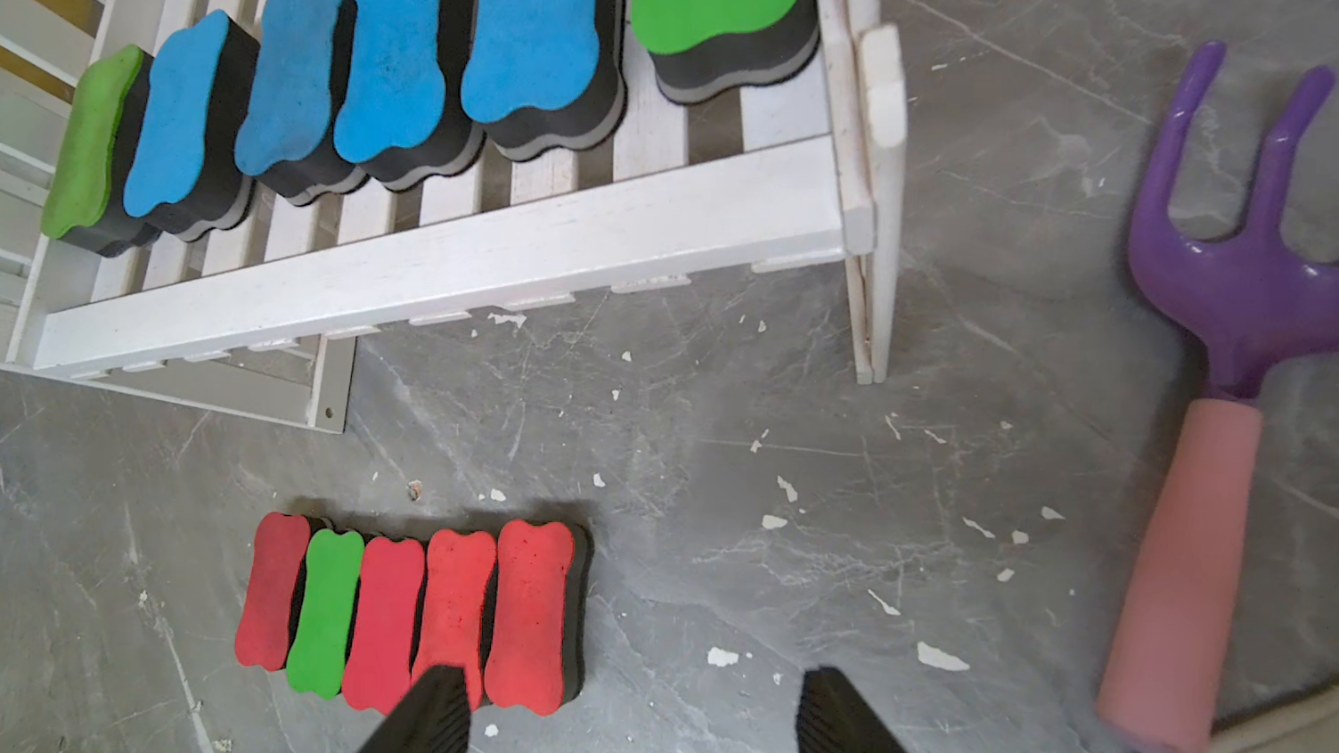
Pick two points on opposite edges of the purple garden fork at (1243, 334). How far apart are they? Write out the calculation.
Physical size ≈ 21.1 cm
Endpoints: (1127, 739), (1320, 67)
Size in the image = √((1320 - 1127)² + (739 - 67)²) = 699 px
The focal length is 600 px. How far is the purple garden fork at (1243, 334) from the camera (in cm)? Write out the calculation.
Depth = focal length × physical size / size in the image = 600 × 21.1 / 699 = 18.1 cm
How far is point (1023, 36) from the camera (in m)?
0.257
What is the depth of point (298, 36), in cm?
18.7
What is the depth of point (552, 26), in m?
0.149
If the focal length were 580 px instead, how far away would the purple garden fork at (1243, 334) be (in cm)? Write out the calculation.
Depth = focal length × physical size / size in the image = 580 × 21.1 / 699 = 17.5 cm
